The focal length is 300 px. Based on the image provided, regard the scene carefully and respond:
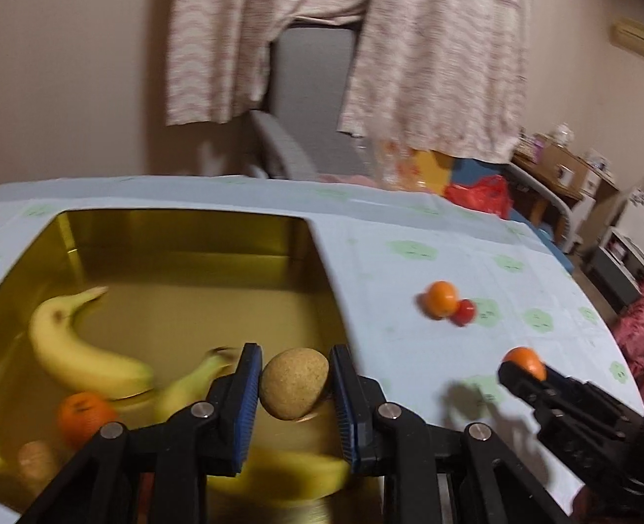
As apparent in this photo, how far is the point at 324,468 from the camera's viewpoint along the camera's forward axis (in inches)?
5.35

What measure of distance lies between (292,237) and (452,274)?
21.0cm

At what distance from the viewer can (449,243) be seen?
1.398 feet

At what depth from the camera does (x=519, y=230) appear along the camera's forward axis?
0.551 m

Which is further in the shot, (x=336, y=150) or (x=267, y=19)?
(x=336, y=150)

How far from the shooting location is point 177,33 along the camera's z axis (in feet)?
2.145

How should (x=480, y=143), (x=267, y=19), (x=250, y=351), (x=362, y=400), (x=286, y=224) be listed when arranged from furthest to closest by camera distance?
(x=480, y=143), (x=267, y=19), (x=286, y=224), (x=250, y=351), (x=362, y=400)

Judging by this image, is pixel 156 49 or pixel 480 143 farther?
pixel 480 143

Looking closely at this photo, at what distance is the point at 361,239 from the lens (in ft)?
1.260

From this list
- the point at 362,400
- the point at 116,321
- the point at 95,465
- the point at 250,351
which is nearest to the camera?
the point at 95,465

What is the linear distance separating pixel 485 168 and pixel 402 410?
1442mm

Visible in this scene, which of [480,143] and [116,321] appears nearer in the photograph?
[116,321]

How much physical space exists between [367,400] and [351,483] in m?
0.112

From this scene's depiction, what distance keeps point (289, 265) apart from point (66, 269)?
0.809ft

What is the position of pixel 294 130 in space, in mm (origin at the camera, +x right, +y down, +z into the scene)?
(-83, -429, 917)

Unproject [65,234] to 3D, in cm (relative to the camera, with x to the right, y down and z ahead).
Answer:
(-27.3, -3.3, 23.7)

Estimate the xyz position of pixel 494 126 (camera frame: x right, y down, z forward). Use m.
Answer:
(0.808, -0.621, 1.128)

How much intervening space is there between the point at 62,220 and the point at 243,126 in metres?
1.022

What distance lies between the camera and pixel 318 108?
90.8cm

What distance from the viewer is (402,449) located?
0.062 meters

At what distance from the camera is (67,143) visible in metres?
0.860

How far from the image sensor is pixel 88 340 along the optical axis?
7.27 inches
